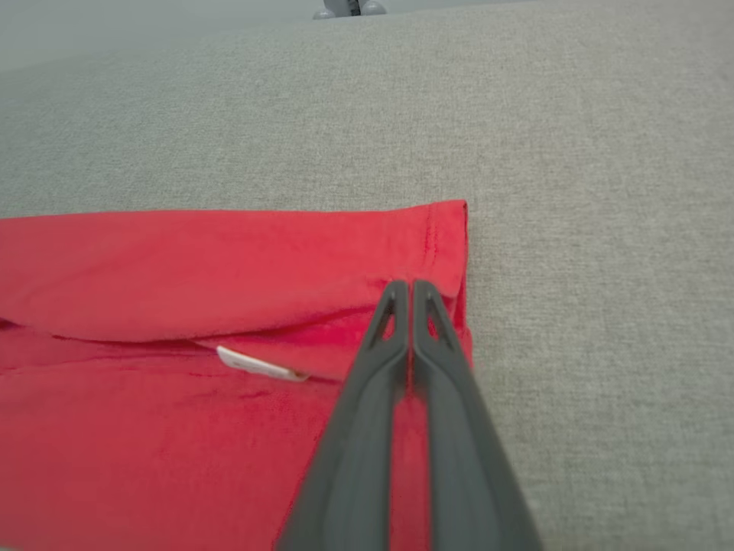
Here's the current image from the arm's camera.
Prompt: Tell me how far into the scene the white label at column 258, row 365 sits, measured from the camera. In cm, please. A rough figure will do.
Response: approx. 15 centimetres

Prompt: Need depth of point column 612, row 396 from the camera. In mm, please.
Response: approx. 129 millimetres

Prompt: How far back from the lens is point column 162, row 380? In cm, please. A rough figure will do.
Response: approx. 16 centimetres

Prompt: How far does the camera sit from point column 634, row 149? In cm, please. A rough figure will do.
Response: approx. 18 centimetres

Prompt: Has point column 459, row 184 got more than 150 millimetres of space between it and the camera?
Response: yes

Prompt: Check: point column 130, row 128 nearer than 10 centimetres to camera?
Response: no

